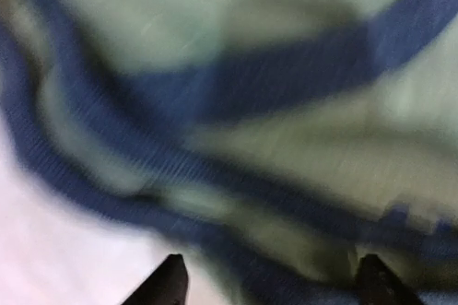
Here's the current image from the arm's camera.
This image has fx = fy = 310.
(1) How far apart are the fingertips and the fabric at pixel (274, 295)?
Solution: Around 2.7 cm, I'd say.
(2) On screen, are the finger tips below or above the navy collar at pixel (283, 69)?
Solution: In the picture, the finger tips are below the navy collar at pixel (283, 69).
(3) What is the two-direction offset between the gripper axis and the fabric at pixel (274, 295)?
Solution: It's 0.1 cm to the right and 2.6 cm down in the gripper's frame.
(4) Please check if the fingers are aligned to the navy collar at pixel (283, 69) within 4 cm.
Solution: No.
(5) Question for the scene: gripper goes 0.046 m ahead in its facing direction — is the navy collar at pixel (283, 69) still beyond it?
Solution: No.
